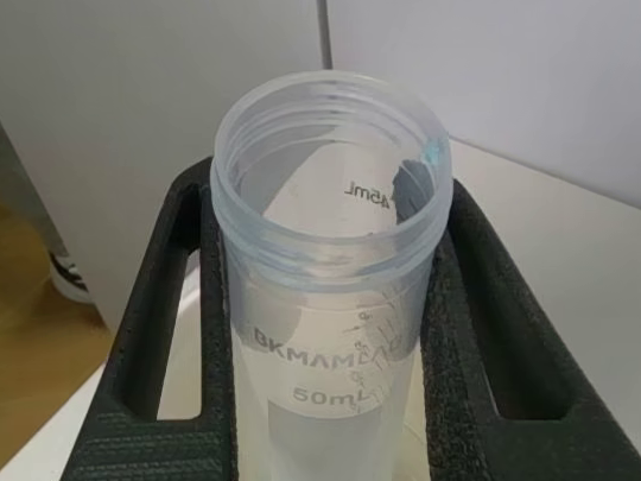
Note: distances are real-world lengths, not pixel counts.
The Euclidean distance from the point at (x=508, y=190) to the point at (x=341, y=386) measures 22.3 cm.
Comparing how far the point at (x=122, y=177) and the point at (x=341, y=386) are from the camera, the nearer is the point at (x=341, y=386).
The depth of the point at (x=413, y=55) is 32.8 cm.
The vector from the point at (x=122, y=177) to the point at (x=413, y=55) has a length of 38.1 cm.
